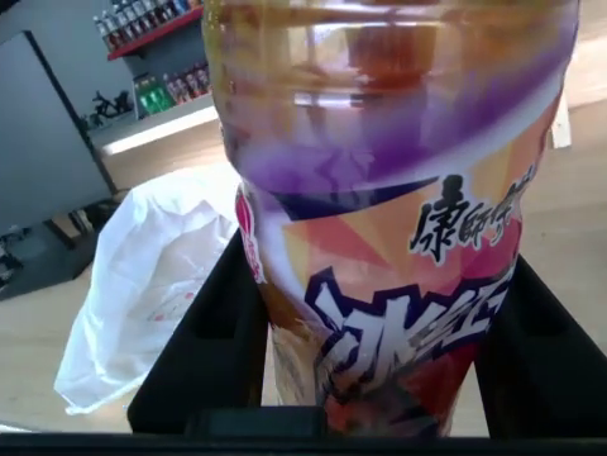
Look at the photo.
Range to the spot at pixel [426, 34]?
A) 52 mm
B) 37 mm

A)

Depth estimate for the spot at pixel [276, 164], please.
A) 33 mm
B) 66 mm
C) 47 mm
D) 92 mm

B)

Could you estimate how far the spot at pixel [409, 370] is from the camera?
A) 83 mm
B) 832 mm
C) 385 mm
D) 178 mm

A)

